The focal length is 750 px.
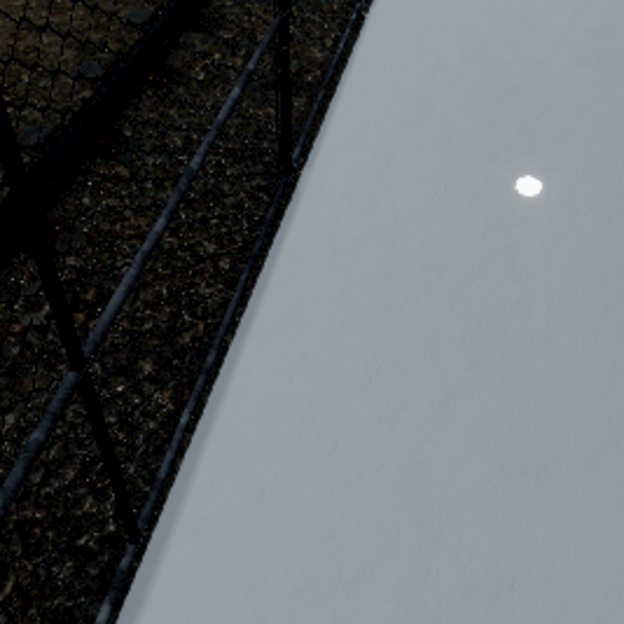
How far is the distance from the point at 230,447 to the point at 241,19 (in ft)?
10.6

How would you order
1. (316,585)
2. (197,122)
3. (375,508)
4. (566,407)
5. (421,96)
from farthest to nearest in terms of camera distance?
(421,96), (197,122), (566,407), (375,508), (316,585)

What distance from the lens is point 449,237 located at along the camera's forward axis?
3.84m

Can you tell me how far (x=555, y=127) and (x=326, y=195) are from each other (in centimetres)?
171

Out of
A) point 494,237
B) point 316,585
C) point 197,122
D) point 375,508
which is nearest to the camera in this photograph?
point 316,585

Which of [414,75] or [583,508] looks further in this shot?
[414,75]

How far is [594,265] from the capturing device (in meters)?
4.03

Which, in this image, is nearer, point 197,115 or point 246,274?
point 246,274

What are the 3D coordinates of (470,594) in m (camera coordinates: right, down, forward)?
(0.55, 0.94, 2.77)

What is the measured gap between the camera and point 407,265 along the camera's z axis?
372cm

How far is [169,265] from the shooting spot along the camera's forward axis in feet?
11.9

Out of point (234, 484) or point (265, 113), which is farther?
point (265, 113)

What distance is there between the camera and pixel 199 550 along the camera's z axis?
2.84 m

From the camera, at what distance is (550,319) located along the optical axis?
12.0 ft

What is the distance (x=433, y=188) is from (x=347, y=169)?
0.50m

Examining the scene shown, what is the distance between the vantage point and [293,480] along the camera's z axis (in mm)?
3021

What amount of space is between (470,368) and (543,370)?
368 mm

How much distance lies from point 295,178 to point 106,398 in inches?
64.2

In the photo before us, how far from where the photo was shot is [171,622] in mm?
2703

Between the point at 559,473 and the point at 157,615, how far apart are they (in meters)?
1.62

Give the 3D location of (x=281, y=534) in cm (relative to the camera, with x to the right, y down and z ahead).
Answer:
(-11, 77, 288)

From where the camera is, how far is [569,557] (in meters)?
2.97

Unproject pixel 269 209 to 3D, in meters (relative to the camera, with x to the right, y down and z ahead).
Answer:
(-0.22, -0.55, 3.86)
